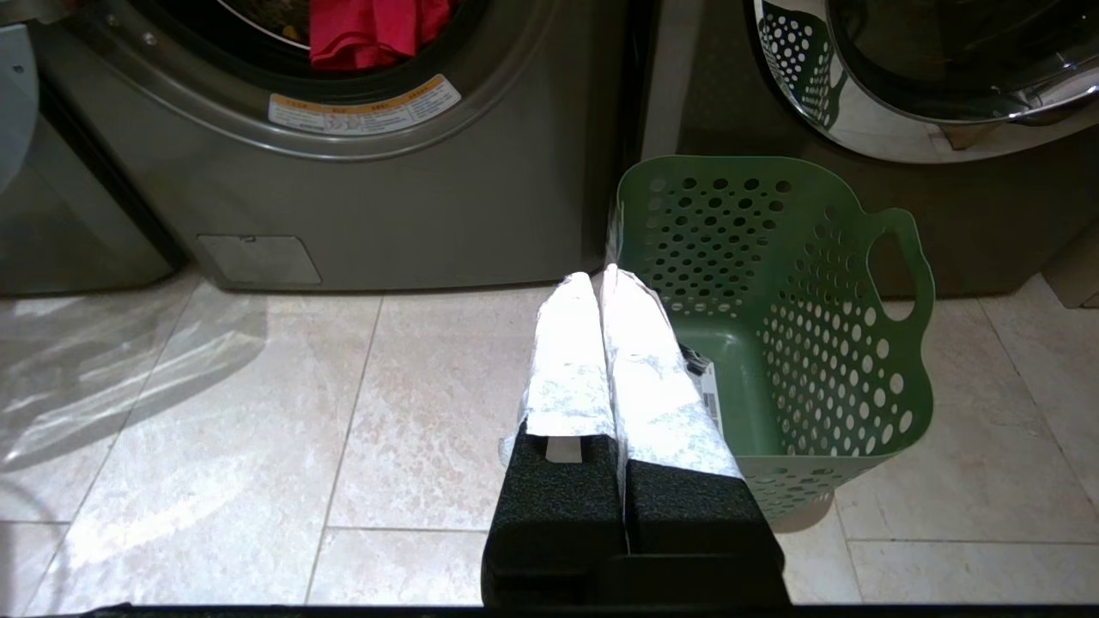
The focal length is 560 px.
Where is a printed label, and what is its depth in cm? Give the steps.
Location: (383, 117)
Edges: (270, 120), (460, 98)
Apparent span = sqrt((460 - 270)^2 + (120 - 98)^2) = 191 px
True span: about 24.7 cm
Depth = focal length * true span / apparent span = 560 * 24.7 / 191 = 72.4 cm
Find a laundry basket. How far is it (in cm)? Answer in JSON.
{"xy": [749, 233], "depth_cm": 74.8}
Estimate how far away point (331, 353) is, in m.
0.88
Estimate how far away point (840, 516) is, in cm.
71.9
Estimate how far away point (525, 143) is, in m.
0.72
